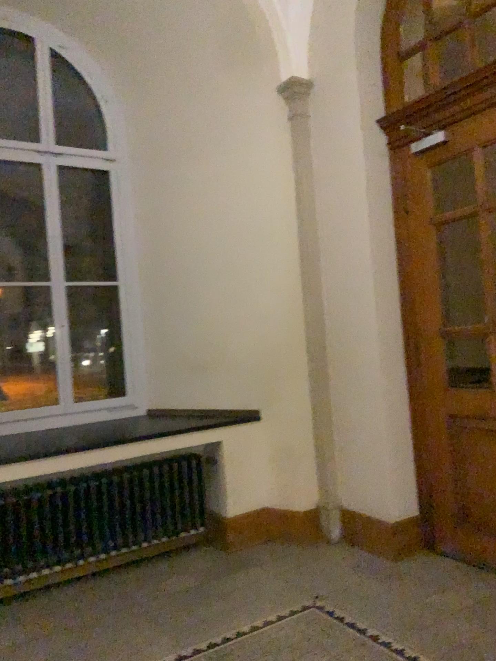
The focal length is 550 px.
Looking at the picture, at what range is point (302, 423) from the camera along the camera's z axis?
3.97 m

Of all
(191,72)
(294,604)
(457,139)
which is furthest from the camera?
(191,72)

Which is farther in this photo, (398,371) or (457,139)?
(398,371)

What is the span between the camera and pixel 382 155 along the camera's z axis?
12.2 ft

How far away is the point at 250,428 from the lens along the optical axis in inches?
159

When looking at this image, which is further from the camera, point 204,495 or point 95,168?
point 95,168

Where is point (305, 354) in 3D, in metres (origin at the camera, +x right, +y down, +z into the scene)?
(0.42, 0.22, 3.98)

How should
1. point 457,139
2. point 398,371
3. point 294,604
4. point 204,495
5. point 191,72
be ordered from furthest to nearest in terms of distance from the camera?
point 191,72
point 204,495
point 398,371
point 457,139
point 294,604

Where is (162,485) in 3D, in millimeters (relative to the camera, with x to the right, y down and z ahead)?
(-573, 1106, 3775)

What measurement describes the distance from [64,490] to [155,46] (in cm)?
341

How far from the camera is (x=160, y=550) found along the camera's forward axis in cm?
379

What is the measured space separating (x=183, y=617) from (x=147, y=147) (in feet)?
11.6

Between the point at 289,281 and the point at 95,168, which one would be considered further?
the point at 95,168

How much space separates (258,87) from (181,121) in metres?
0.73

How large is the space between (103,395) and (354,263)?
2306 millimetres

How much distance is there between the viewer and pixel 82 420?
14.4ft

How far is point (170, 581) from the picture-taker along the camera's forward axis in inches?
133

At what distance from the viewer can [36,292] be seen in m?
4.33

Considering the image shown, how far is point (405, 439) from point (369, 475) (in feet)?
1.16

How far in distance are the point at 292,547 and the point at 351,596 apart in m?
0.79

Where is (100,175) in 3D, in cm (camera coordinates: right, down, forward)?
(-125, -126, 472)

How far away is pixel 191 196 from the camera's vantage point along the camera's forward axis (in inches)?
175

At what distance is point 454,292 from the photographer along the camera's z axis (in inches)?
135
